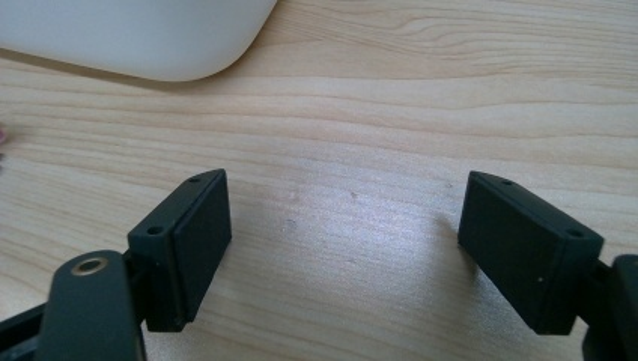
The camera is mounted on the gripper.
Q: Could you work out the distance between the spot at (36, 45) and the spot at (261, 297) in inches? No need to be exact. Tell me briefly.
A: About 5 inches apart.
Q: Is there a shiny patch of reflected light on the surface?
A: Yes, there is a pale glare on it between the gripper fingers.
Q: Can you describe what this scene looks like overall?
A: Two dark gripper fingers reach in from the lower left and right over a light wood-grain surface, with nothing held between them. Part of a smooth, whitish object with a rounded corner shows at the top left. A tiny bit of something pinkish peeks in at the left edge.
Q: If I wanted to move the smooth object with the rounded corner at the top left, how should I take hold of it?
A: Grip it by its edge.
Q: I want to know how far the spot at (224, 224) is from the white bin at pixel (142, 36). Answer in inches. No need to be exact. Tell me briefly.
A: Roughly 3 inches in a straight line.
